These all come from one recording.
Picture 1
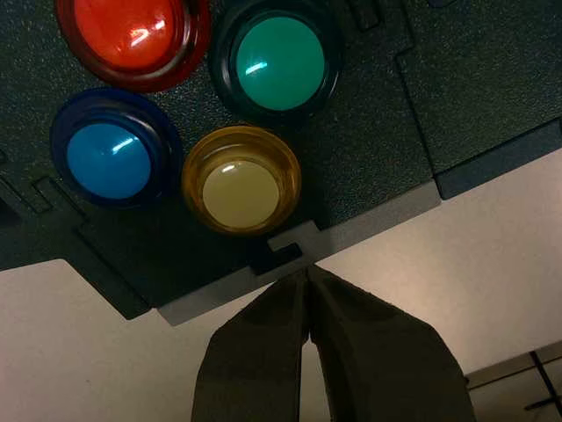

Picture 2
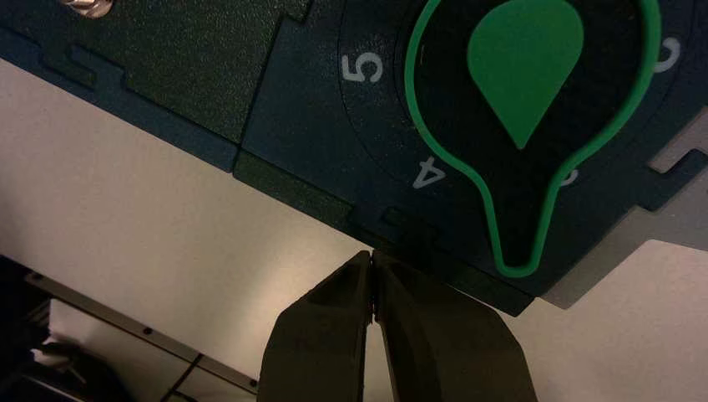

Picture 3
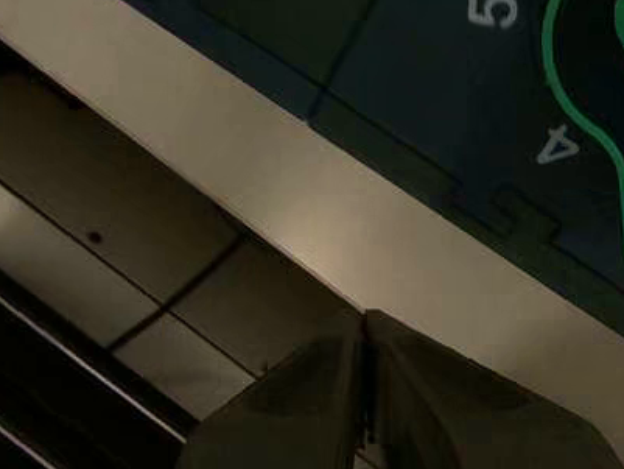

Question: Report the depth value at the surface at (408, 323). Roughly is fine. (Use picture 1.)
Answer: approximately 9 cm

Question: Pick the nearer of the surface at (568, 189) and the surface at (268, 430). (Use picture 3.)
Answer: the surface at (268, 430)

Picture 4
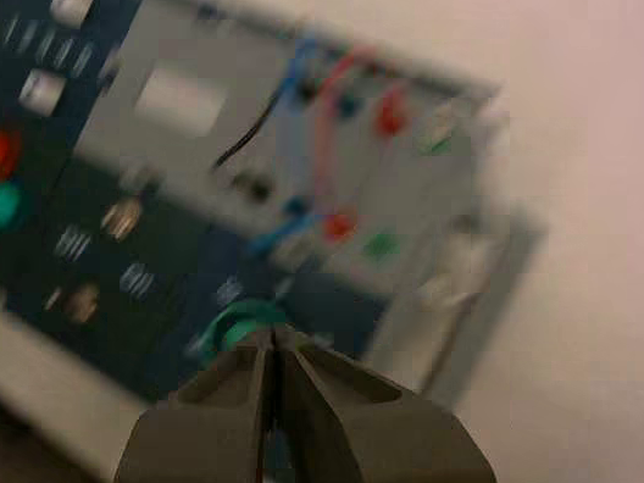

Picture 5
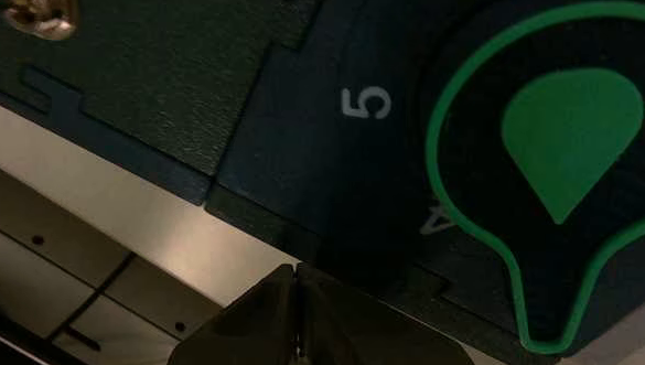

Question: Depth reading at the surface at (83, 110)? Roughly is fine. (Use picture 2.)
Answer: approximately 21 cm

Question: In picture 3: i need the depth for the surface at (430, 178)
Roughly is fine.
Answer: approximately 16 cm

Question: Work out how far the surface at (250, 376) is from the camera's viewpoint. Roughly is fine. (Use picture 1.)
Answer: approximately 7 cm

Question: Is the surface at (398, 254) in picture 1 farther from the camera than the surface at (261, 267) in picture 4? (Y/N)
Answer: N

